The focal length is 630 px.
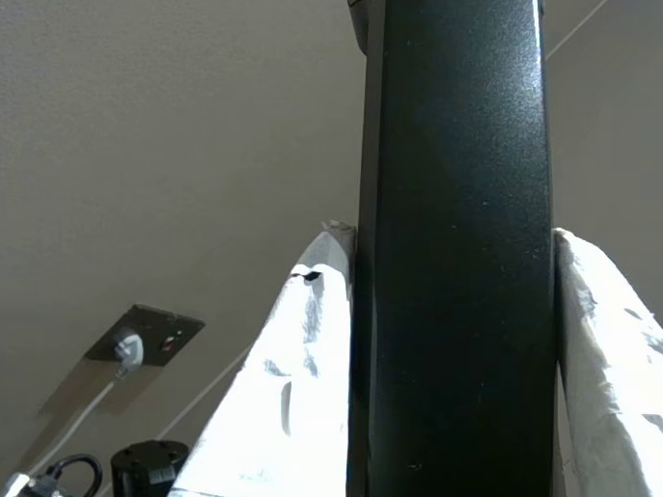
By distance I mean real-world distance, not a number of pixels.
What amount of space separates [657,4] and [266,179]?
28.46 inches

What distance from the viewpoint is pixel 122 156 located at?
1.902 ft

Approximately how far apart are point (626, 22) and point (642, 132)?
191 millimetres

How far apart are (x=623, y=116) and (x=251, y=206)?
61.9 cm

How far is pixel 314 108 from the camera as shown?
29.28 inches

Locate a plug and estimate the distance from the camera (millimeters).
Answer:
(129, 348), 817 millimeters

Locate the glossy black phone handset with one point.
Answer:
[457, 242]

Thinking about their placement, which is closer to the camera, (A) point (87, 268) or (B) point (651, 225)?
(A) point (87, 268)

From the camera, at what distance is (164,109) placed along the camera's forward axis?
0.576 meters

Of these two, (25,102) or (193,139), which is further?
(193,139)

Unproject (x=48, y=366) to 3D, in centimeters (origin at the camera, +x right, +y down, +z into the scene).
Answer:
(-30.3, 12.8, 71.3)

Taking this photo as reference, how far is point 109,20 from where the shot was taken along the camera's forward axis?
47.5 cm

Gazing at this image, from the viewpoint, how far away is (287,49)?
637 millimetres

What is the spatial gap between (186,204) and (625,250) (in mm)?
658

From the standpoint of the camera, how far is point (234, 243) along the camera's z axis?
2.730ft

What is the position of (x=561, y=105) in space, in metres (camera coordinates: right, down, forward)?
(0.378, -0.234, 1.016)

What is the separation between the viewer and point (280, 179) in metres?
0.801

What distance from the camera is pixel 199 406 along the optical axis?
111.3cm

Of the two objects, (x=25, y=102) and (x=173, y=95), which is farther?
(x=173, y=95)
